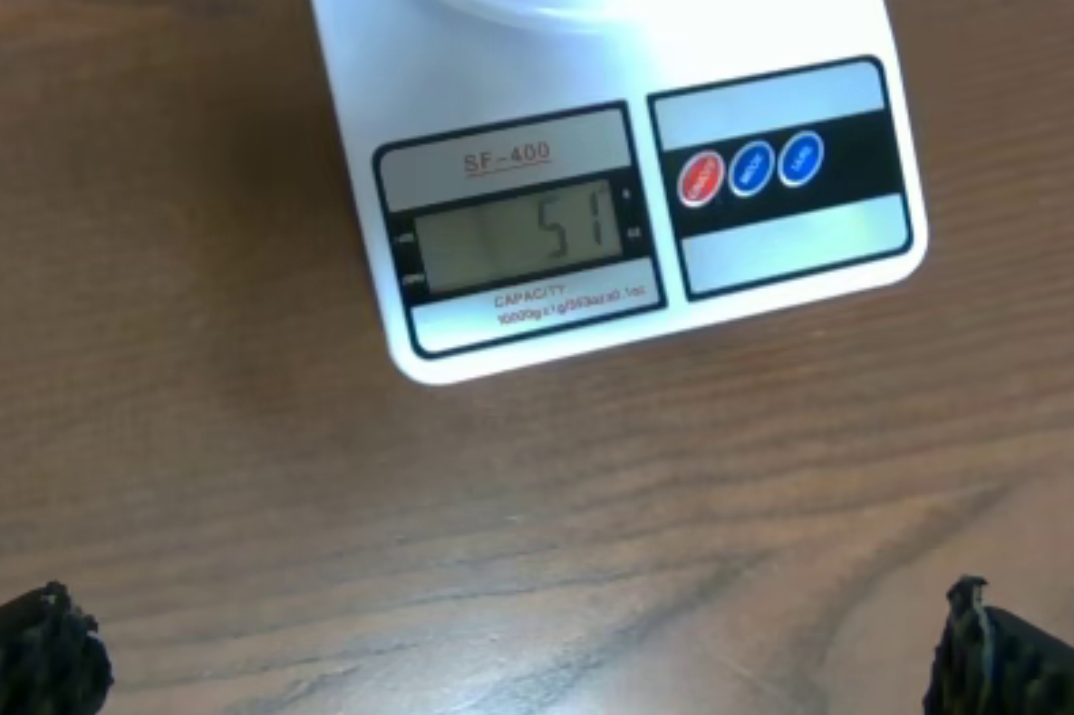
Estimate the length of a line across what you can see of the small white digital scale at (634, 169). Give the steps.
True size ≈ 14.8 cm
Opposite edges: (341, 124), (881, 8)
Size in the image = sqrt((881 - 341)^2 + (124 - 8)^2) = 552 px
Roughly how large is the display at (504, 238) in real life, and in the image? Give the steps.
True size ≈ 5.0 cm
Opposite edges: (423, 255), (612, 217)
Size in the image = sqrt((612 - 423)^2 + (255 - 217)^2) = 193 px
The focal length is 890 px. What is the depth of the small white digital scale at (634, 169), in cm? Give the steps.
Depth = focal length * true size / size in the image = 890 * 14.8 / 552 = 23.9 cm
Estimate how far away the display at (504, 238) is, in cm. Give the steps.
Depth = focal length * true size / size in the image = 890 * 5.0 / 193 = 23.1 cm
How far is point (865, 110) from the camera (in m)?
0.24
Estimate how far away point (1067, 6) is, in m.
0.27
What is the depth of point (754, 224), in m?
0.23
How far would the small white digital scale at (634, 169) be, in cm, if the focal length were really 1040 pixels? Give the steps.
Depth = focal length * true size / size in the image = 1040 * 14.8 / 552 = 27.9 cm
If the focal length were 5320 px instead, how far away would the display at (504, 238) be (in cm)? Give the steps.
Depth = focal length * true size / size in the image = 5320 * 5.0 / 193 = 137.8 cm
